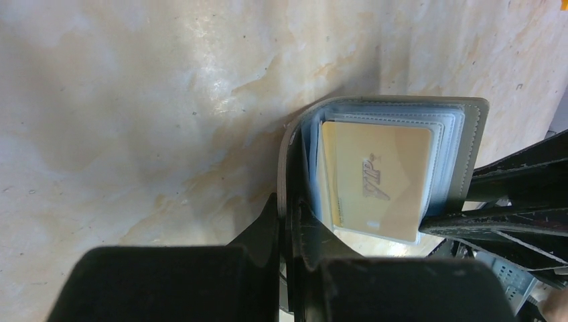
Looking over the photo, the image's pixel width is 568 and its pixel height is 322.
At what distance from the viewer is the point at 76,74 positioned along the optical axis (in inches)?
3.55

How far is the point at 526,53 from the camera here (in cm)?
33.5

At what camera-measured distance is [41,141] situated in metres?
0.091

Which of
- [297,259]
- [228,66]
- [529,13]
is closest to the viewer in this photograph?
[297,259]

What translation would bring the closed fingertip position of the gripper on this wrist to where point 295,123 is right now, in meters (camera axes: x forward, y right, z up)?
(0.000, 0.004, 0.039)

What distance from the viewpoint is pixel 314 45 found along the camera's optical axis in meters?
0.143

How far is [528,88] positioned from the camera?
1.287 ft

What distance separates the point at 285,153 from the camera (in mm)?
138

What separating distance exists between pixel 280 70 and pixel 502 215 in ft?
0.455

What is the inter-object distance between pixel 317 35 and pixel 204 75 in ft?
0.200

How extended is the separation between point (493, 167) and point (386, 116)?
0.080 m

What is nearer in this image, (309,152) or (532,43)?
(309,152)

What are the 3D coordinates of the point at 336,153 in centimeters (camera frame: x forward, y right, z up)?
(16.0, 2.6, 0.4)

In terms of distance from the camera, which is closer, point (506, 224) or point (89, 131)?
point (89, 131)

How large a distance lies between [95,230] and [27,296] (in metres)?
0.032

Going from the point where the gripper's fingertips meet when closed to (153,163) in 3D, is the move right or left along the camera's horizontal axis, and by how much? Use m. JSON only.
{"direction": "left", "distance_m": 0.055}

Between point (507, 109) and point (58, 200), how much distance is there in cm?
46.1

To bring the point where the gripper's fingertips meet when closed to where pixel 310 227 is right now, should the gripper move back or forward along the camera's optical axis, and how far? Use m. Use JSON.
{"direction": "back", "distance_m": 0.048}

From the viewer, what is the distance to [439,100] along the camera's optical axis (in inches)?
5.56

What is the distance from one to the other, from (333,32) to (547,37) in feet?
1.234

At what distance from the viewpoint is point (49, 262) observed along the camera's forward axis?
0.349 feet

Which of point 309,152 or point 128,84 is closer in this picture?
point 128,84

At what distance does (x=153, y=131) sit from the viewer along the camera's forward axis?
0.111m

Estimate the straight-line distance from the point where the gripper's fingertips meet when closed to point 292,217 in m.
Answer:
0.037

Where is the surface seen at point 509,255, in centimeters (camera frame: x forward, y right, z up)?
(18.0, 13.9, -6.0)

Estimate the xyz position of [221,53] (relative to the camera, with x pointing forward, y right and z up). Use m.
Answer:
(0.116, -0.027, 0.043)

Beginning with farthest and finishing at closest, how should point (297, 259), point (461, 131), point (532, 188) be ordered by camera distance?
point (532, 188), point (461, 131), point (297, 259)
